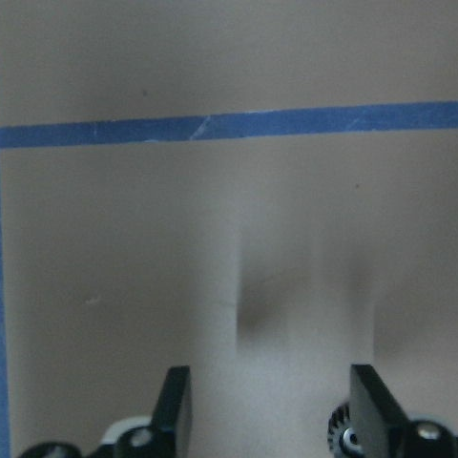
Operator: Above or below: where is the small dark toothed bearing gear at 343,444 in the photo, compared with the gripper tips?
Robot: below
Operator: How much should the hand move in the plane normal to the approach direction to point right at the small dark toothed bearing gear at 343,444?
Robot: 31 millimeters to the right, 29 millimeters down
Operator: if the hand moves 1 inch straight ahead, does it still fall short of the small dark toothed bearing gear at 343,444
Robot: nope
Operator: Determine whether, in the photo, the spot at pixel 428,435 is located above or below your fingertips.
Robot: below
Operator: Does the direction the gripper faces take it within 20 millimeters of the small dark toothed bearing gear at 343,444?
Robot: nope
